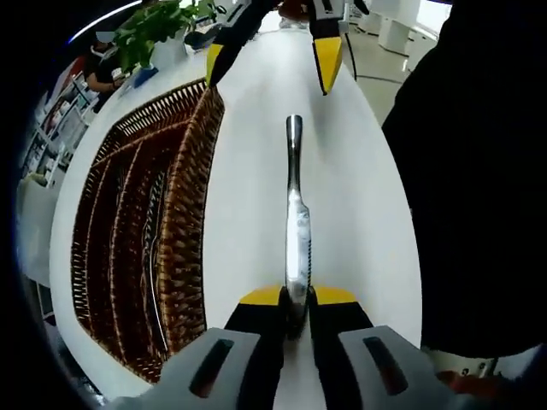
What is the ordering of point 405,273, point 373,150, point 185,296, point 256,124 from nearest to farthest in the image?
1. point 185,296
2. point 405,273
3. point 373,150
4. point 256,124

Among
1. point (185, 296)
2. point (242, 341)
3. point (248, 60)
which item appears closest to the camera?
point (242, 341)

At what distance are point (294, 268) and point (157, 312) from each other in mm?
150

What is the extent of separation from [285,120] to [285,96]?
54 mm

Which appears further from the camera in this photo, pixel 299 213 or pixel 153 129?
pixel 153 129

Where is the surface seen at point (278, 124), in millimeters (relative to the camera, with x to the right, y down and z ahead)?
(-15, -102, 197)

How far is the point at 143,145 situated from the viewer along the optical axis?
0.492 feet

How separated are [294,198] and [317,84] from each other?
20.4 cm

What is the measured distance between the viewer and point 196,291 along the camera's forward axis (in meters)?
0.13

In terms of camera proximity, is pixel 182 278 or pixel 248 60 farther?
pixel 248 60

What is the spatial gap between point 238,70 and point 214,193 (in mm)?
278

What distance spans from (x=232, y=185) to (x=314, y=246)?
0.10 meters

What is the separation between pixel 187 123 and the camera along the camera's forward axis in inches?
5.78

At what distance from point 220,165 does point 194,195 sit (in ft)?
0.17

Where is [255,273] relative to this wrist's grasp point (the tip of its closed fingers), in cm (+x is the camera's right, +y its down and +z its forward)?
(-2.6, 0.2, 1.6)

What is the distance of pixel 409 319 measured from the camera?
115 mm

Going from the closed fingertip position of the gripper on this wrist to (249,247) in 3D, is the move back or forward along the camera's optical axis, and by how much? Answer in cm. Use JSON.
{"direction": "forward", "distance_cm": 2.4}

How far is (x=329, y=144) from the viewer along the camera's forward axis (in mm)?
182

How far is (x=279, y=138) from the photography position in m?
0.19

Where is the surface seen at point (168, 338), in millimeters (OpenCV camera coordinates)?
(-84, 88, 79)

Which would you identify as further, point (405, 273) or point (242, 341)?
point (405, 273)

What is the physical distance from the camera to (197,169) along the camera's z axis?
15.3cm

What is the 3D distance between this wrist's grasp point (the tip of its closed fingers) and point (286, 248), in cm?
2.4

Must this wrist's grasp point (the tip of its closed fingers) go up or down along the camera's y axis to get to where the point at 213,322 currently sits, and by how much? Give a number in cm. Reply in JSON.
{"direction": "down", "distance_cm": 4.8}

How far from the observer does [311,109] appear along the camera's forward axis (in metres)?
0.20

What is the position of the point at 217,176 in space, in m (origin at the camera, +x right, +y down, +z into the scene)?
(-0.076, -0.036, 0.176)

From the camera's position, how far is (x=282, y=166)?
175 mm
